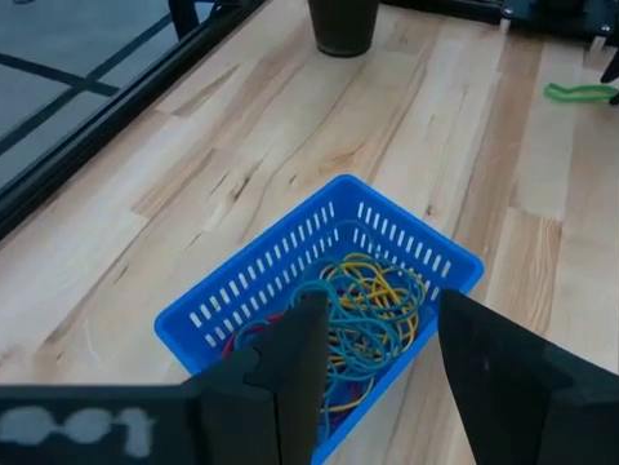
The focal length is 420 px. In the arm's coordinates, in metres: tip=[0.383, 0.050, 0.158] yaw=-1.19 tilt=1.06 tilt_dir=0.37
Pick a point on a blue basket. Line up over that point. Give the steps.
Blue basket: at (244, 292)
Spot straight below the gripper: (361, 459)
Error right in the image ≈ -0.073 m
Error up in the image ≈ 0.085 m
Image right, in the arm's axes = (cos(yaw), sin(yaw)) = (cos(-1.19), sin(-1.19)) = (0.372, -0.928)
Image up, in the arm's axes = (-sin(yaw), cos(yaw)) = (0.928, 0.372)
Move = error right × image right + error up × image up = -0.073 × (0.372, -0.928) + 0.085 × (0.928, 0.372) = (0.052, 0.099) m
Target = tip + move = (0.383, 0.050) + (0.052, 0.099) = (0.435, 0.149) m
Distance to move = √(0.052² + 0.099²) = 0.112 m
Lined up before moving (within 0.02 m)? 0.112 ≥ 0.02, so no
